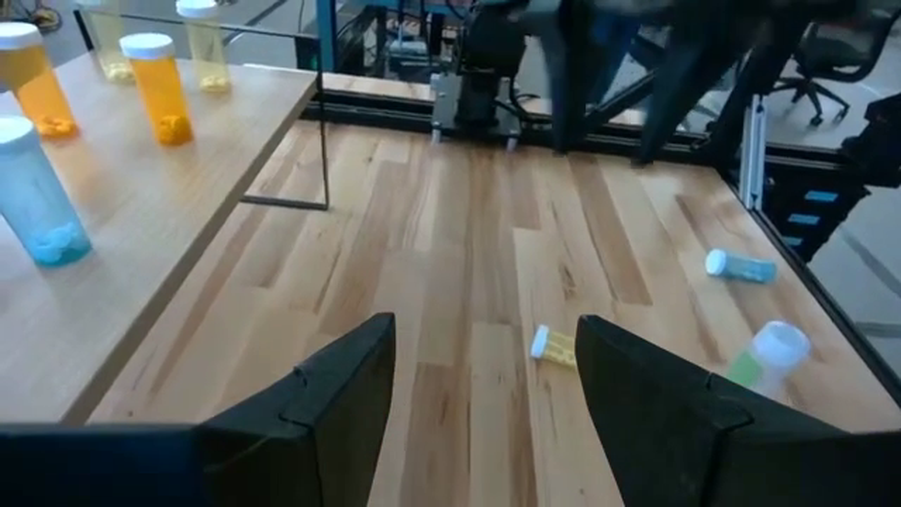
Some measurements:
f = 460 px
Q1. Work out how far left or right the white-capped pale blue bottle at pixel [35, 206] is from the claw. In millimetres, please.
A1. 185mm left

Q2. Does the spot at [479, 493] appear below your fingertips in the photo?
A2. Yes

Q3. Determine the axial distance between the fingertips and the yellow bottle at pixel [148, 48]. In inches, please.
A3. Around 7.1in

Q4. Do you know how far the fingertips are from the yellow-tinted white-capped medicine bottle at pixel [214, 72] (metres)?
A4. Around 0.356m

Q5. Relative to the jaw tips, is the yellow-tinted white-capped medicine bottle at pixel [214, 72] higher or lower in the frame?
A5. Higher

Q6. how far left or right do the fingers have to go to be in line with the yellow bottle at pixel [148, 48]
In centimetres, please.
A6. 18.2cm left

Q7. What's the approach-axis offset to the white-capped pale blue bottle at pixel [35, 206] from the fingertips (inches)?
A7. Around 3.4in

